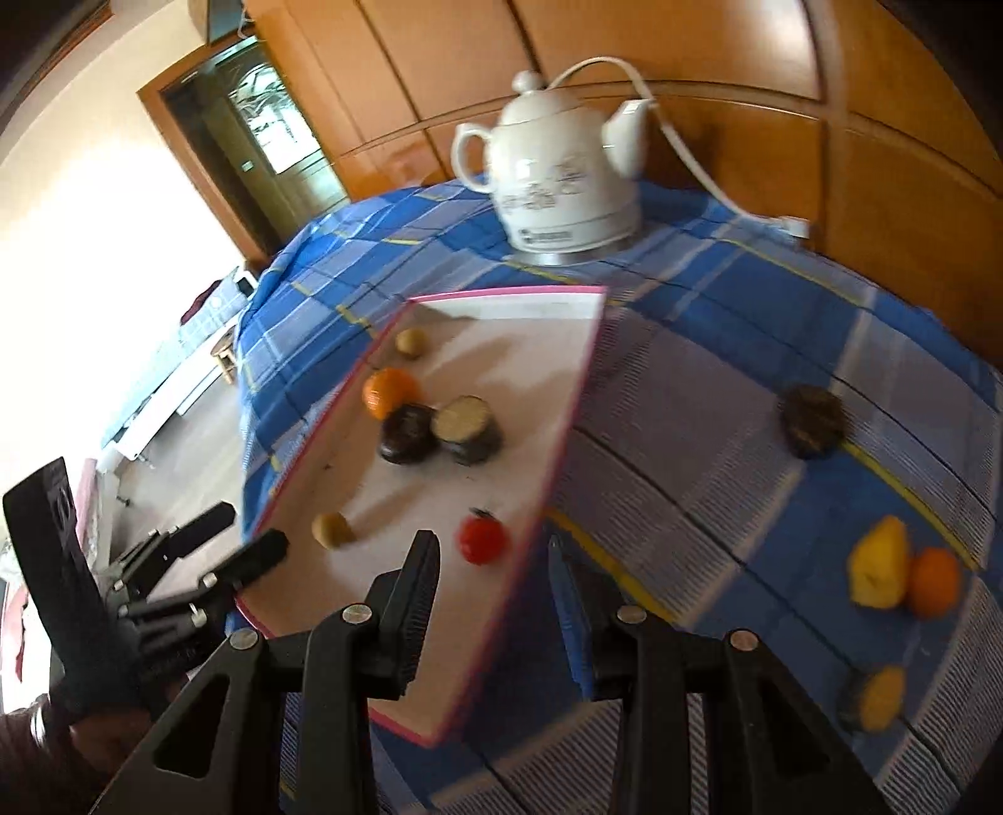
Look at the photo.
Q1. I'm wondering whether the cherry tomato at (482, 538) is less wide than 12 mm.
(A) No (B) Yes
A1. (A) No

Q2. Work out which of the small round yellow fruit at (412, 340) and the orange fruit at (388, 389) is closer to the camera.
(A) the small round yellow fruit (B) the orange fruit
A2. (B) the orange fruit

